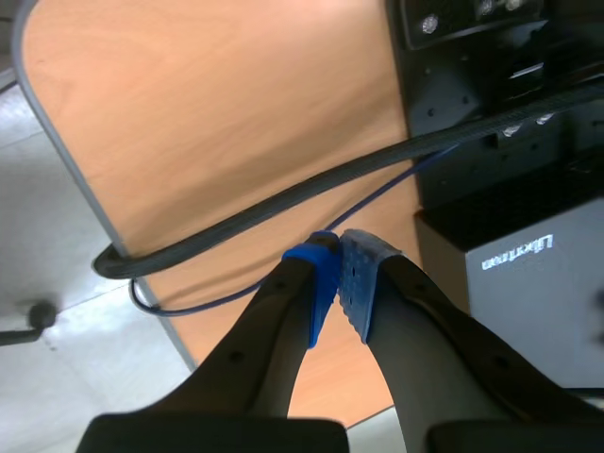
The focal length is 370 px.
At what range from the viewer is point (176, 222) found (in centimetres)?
28.2

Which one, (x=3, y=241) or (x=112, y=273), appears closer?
(x=112, y=273)

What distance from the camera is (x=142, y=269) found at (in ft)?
0.887

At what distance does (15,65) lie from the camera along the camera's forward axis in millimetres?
224

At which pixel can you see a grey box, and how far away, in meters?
(533, 293), 0.290 meters

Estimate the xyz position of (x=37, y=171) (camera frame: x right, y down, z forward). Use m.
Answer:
(-0.712, -0.166, 0.976)

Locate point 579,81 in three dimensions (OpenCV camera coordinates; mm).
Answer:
(167, -92, 223)

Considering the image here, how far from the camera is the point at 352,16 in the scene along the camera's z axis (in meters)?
0.254

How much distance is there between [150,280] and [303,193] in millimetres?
142

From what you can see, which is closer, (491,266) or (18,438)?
(491,266)

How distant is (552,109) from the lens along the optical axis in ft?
0.746

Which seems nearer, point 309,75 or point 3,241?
point 309,75

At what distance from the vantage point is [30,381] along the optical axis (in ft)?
3.949

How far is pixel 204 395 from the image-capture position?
61mm

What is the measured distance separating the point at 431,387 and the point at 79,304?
1.295 m

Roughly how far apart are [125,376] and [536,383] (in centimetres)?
145.7

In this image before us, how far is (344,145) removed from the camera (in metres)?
0.288

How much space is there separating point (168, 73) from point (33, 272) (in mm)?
1117
